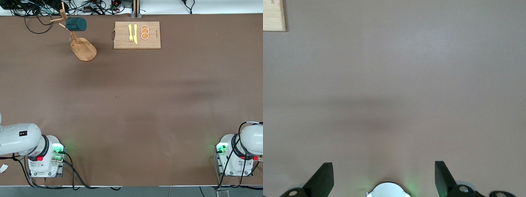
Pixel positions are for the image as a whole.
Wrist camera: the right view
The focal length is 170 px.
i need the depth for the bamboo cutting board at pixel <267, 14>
23.8 inches
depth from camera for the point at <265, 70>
25.8 inches
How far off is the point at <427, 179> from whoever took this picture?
28.3 inches
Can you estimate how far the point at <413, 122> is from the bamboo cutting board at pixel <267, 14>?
25.5 inches
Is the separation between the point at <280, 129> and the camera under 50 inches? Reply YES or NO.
YES
